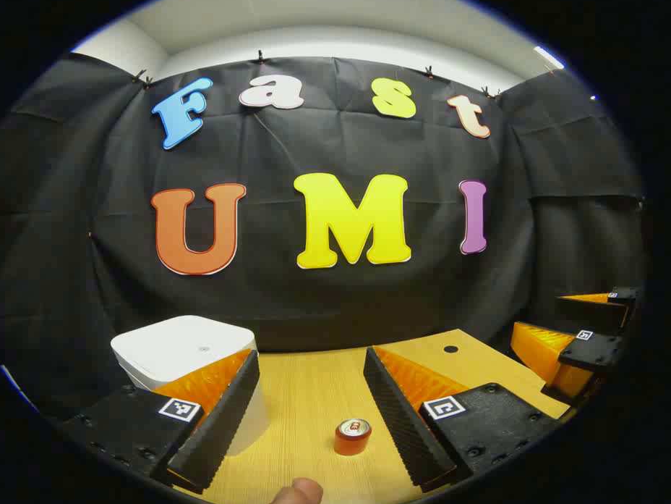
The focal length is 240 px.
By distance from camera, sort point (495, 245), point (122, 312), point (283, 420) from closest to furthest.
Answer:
point (283, 420), point (122, 312), point (495, 245)

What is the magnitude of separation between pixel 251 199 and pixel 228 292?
11.45 inches

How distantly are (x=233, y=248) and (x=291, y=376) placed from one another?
0.429m

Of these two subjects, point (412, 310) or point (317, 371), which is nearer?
point (317, 371)

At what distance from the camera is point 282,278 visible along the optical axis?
58.6 centimetres

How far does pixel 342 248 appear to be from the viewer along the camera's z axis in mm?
607

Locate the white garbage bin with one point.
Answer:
(184, 353)

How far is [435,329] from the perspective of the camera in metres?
0.699

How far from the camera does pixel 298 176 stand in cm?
59.8

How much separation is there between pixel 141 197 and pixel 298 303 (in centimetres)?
62.0

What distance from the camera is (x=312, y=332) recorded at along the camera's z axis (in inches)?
24.47

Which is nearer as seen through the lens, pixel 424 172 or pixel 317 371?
pixel 317 371

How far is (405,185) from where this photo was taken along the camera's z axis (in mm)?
644

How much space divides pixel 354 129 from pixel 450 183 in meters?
0.361

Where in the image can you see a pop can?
(353, 436)

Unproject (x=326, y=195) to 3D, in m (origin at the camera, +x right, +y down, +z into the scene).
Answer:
(-0.023, -0.174, 0.606)

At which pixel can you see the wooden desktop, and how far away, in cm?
[310,395], 46.5 cm

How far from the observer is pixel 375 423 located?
359mm

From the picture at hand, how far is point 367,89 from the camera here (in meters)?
0.642

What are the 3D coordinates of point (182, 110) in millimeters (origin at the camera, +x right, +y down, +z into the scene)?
(-538, -598, 548)
